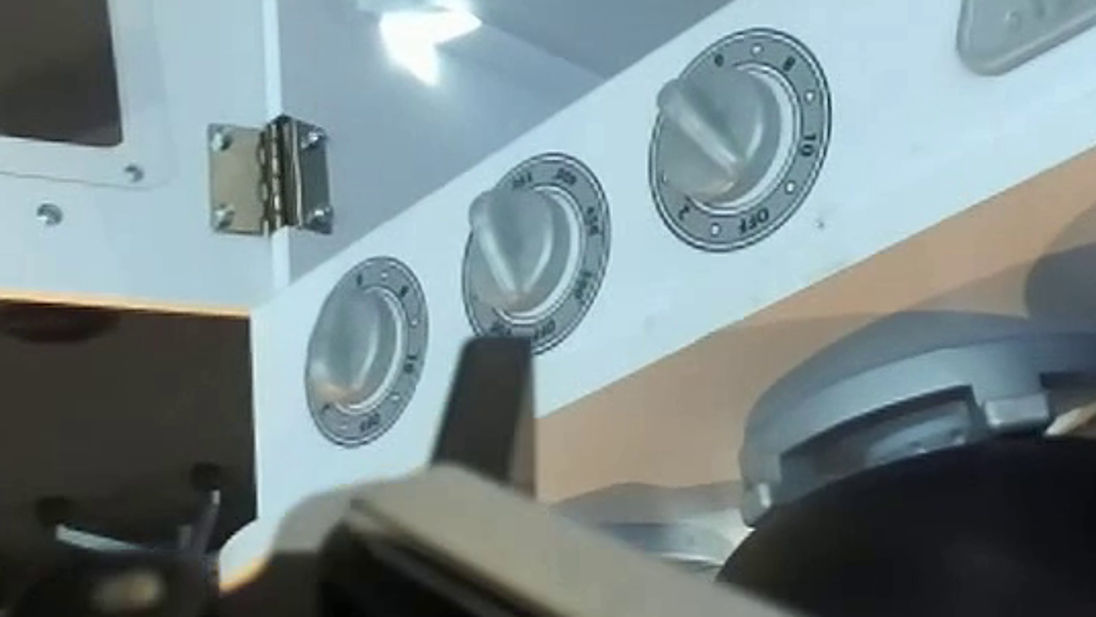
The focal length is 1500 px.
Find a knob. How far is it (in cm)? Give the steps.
Location: (722, 117)
Edge pixels: (708, 206), (726, 68)
Span in pixels = √((726 - 708)² + (206 - 68)²) = 139 px
Actual span ≈ 3.6 cm
Distance = focal length × actual span / span in pixels = 1500 × 3.6 / 139 = 38.8 cm
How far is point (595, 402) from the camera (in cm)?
40.3
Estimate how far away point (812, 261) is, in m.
0.358
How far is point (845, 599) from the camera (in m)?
0.357
